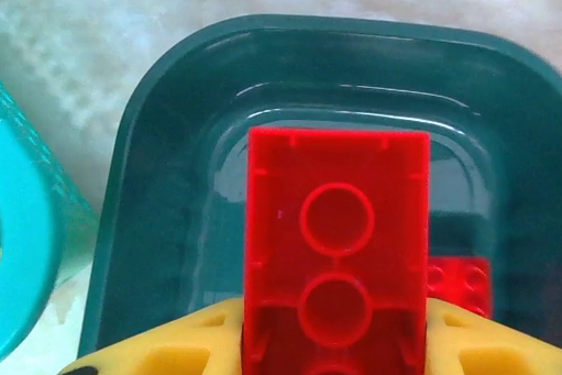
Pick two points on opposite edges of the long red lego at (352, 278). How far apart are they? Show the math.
Real size ≈ 3.0 cm
Edge pixels: (245, 276), (427, 280)
Apparent size = √((427 - 245)² + (280 - 276)²) = 182 px
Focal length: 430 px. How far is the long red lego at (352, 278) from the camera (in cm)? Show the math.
Depth = focal length · real size / apparent size = 430 · 3.0 / 182 = 7.1 cm
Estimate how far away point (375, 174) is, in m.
0.071
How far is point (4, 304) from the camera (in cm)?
9.8
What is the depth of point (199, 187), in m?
0.195
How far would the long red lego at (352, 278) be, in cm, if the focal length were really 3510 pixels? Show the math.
Depth = focal length · real size / apparent size = 3510 · 3.0 / 182 = 57.9 cm
